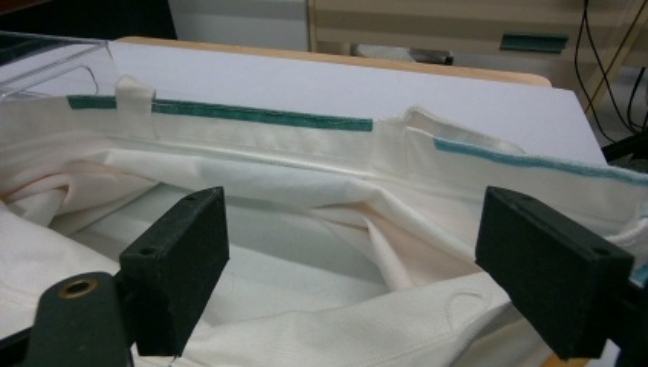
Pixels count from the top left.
* **camera range to the spot at (627, 202):** 0.11 meters
* **the spot at (454, 126) range from camera:** 0.17 meters
* **depth gap the spot at (411, 217) vs the spot at (255, 347):** 0.02 meters
* **distance camera to the spot at (408, 165):** 0.18 meters
* **extra depth of the spot at (621, 94) over the spot at (170, 326):** 1.22 meters
* **the spot at (454, 126) to the spot at (170, 326) dist:** 0.16 meters
* **distance between the spot at (408, 165) and the spot at (621, 94):** 1.61 meters
